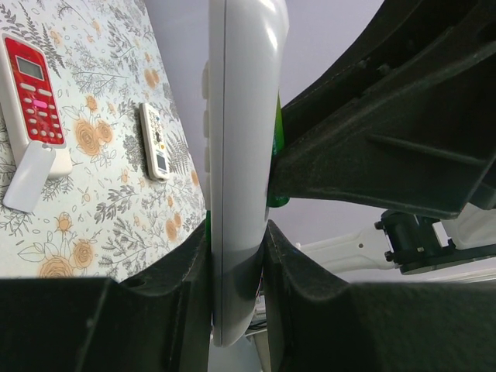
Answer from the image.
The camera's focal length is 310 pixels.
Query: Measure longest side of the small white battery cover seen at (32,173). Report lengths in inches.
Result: I make the small white battery cover seen at (32,173) about 2.4 inches.
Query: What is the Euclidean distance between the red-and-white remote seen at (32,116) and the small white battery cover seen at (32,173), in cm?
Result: About 5.5 centimetres.
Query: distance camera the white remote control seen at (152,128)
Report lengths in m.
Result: The white remote control seen at (152,128) sits about 0.505 metres away.
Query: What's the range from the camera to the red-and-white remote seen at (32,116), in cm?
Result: That's 26.9 centimetres.
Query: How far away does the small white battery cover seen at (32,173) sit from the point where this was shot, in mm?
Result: It's about 256 millimetres away.
